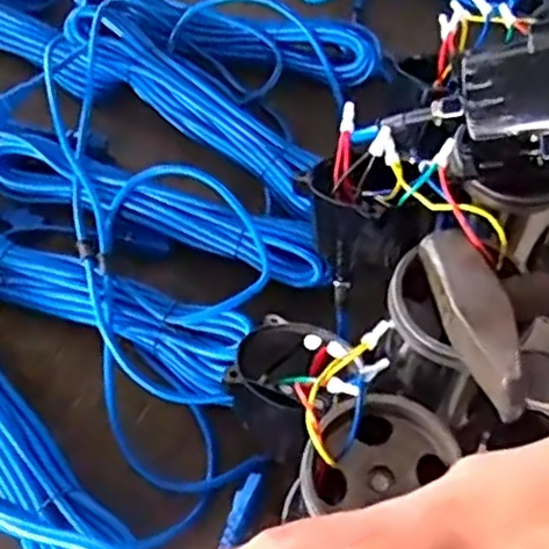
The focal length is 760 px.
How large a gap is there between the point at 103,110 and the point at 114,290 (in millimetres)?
256

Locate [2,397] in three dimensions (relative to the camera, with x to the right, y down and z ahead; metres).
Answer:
(-0.216, 0.098, 0.604)

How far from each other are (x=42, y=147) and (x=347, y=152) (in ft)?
1.100

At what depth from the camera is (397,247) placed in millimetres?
529

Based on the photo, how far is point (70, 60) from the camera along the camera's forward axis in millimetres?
767

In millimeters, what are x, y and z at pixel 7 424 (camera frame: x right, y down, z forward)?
(-208, 117, 593)

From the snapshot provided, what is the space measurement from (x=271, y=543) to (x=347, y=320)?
26.6 centimetres

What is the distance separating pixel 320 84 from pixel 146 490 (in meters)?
0.450

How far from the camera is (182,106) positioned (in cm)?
74.9

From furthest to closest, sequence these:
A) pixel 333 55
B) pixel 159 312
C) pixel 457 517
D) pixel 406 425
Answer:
pixel 333 55 > pixel 159 312 > pixel 406 425 > pixel 457 517

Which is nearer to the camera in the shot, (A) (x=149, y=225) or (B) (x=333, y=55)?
(A) (x=149, y=225)

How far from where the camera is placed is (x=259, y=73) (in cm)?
82.7

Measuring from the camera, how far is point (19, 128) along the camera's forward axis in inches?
29.86

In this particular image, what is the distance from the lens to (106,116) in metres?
0.808

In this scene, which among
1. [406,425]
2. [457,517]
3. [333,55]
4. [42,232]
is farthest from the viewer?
[333,55]

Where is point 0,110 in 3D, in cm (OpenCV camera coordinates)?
(-25.8, -15.4, 70.8)

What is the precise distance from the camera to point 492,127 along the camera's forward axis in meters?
0.479

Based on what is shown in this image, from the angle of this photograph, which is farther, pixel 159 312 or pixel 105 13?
pixel 105 13

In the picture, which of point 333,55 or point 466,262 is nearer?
point 466,262

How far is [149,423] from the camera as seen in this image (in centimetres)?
66.6

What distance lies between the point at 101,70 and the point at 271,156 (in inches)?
7.91

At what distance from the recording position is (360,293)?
22.40 inches

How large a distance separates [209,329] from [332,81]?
0.320 metres
